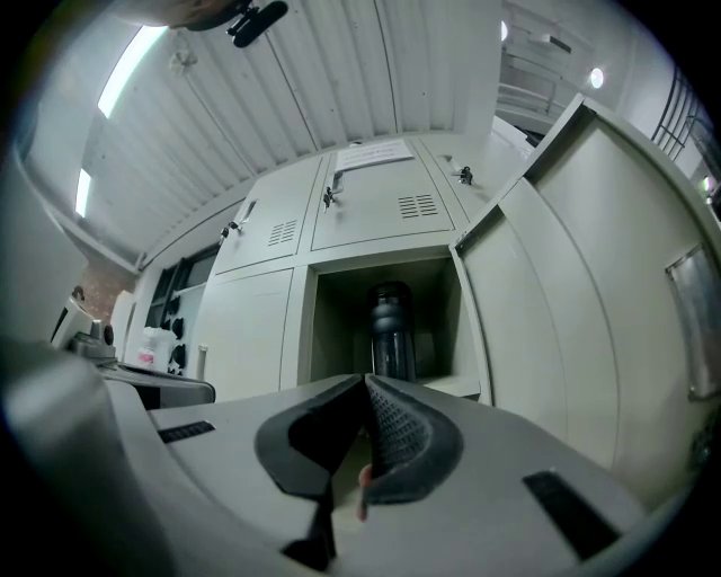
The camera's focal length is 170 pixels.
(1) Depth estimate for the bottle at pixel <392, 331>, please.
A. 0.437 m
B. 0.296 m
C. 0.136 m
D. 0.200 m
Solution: B
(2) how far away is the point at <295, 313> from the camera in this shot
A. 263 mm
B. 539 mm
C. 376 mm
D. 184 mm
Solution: A
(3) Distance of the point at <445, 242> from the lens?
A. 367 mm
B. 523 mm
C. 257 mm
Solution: C
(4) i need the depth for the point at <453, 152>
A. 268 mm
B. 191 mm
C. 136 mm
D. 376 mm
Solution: D
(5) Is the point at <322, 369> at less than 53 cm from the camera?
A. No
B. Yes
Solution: B
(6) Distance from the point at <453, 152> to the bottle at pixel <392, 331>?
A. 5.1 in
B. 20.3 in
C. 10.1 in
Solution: B
